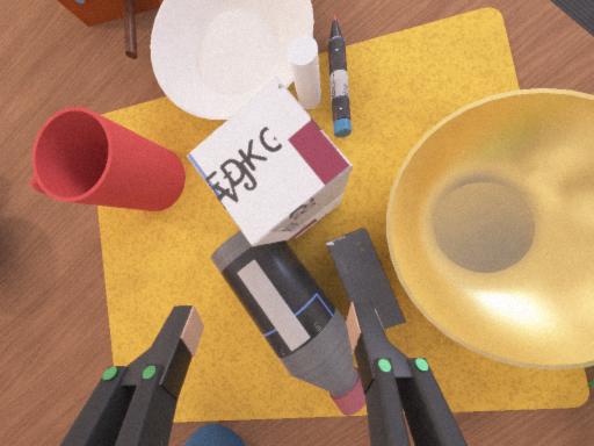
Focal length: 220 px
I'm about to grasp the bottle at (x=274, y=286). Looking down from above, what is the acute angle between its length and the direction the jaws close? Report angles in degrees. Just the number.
53
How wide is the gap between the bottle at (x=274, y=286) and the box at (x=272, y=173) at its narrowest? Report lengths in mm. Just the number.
5
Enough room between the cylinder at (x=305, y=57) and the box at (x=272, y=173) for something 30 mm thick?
Yes.
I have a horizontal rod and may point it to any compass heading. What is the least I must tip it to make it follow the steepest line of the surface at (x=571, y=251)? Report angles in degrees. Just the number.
39
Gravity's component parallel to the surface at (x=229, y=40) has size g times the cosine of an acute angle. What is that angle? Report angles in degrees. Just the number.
90
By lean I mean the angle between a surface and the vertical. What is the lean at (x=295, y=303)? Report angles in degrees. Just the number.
62
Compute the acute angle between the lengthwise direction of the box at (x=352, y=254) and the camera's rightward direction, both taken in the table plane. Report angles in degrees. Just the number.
68
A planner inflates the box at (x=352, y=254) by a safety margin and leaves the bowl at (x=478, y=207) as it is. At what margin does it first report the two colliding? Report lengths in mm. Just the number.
10
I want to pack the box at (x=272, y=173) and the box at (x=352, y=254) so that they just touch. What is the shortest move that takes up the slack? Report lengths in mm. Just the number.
21
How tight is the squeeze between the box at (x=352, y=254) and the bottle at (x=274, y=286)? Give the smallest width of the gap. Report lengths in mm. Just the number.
9
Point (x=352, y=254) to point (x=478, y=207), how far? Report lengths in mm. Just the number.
121
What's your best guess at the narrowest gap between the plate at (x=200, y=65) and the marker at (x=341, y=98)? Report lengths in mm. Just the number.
18
